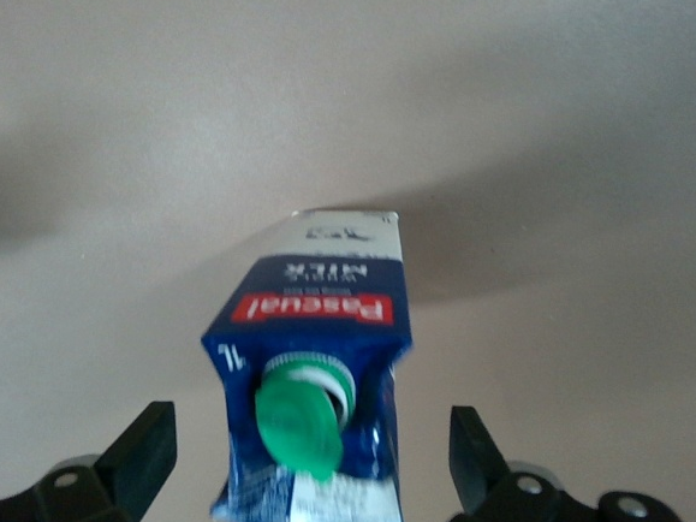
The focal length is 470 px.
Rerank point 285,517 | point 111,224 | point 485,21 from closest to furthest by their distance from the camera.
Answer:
point 285,517 < point 485,21 < point 111,224

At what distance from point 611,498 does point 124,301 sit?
345 mm

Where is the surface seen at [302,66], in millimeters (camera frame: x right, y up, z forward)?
(-30, 126, 299)

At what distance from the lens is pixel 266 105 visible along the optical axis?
1.009ft

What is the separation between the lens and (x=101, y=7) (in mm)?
294

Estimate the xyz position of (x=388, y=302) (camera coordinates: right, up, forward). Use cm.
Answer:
(1.5, -1.5, 17.5)

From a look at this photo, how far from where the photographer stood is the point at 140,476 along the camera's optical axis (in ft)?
0.41

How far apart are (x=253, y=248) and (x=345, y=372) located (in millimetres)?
206

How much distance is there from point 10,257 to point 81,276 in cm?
5.6

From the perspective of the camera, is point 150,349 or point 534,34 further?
point 150,349

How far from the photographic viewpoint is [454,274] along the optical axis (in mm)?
337

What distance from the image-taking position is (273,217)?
33.0cm

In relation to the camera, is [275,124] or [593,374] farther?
[593,374]

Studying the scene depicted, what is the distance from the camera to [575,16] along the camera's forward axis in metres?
0.28

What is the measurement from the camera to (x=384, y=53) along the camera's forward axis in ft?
0.97

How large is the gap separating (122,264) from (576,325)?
34.2cm

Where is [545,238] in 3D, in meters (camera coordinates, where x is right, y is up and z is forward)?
(0.138, 0.016, 0.326)

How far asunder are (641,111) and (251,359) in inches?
11.54

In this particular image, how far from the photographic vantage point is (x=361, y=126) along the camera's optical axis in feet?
1.01

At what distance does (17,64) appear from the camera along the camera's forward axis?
30.7 centimetres

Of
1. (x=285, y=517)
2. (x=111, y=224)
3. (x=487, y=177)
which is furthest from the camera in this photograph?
(x=111, y=224)

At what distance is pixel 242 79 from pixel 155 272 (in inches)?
6.10

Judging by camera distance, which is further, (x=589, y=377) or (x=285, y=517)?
(x=589, y=377)
